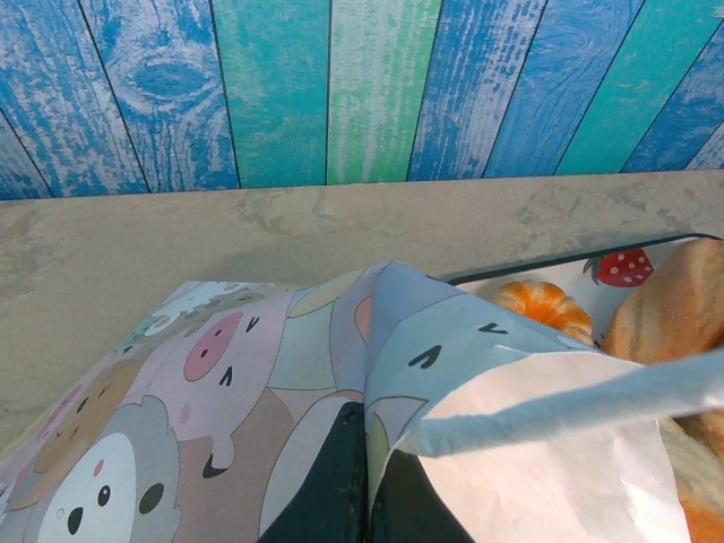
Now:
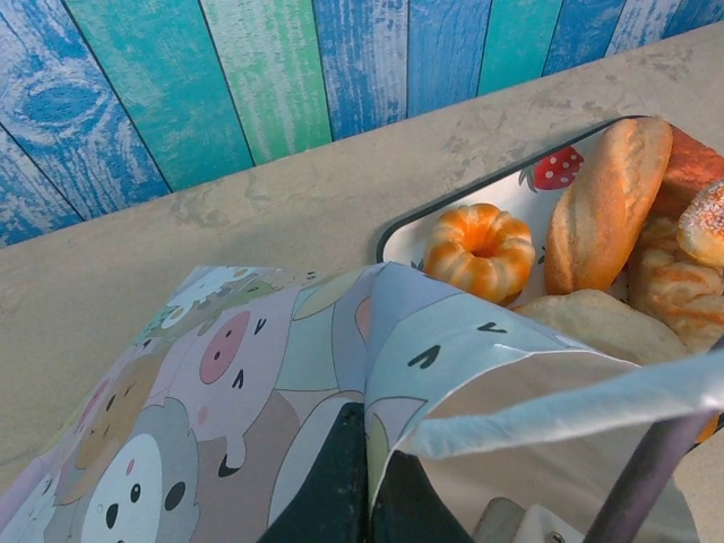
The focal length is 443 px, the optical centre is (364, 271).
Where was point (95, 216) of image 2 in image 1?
[162, 191]
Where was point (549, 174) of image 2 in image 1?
[614, 270]
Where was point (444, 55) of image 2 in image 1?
[536, 129]
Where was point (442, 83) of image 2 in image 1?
[526, 154]
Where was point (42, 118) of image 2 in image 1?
[148, 88]
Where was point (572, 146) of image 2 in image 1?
[643, 249]
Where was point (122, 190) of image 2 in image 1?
[195, 173]
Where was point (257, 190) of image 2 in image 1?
[324, 208]
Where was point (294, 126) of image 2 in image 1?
[375, 156]
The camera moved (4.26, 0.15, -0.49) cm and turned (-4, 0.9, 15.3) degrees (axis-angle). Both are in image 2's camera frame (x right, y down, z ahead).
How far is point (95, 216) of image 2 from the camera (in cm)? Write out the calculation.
Same point in image 1: (162, 191)
Lens distortion: small
Corrected for the turn = (162, 191) rotated by (4, -0.9, -15.3) degrees = (133, 217)
Parallax in x = 133 - 95 = 38 px
Pixels from centre = 133 - 364 = -231 px
Depth = (focal length * move right - pixels from centre * move ahead) / parallax = (443 * 4.26 - (-231) * (-0.49)) / 38 = (1887.18 - 113.19) / 38 = 1773.99 / 38 = 46.7 cm
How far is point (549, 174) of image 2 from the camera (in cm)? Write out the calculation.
Same point in image 1: (614, 270)
Lens distortion: small
Corrected for the turn = (614, 270) rotated by (4, -0.9, -15.3) degrees = (594, 174)
Parallax in x = 594 - 549 = 45 px
Pixels from centre = 594 - 364 = 230 px
Depth = (focal length * move right - pixels from centre * move ahead) / parallax = (443 * 4.26 - 230 * (-0.49)) / 45 = (1887.18 - (-112.7)) / 45 = 1999.88 / 45 = 44.4 cm
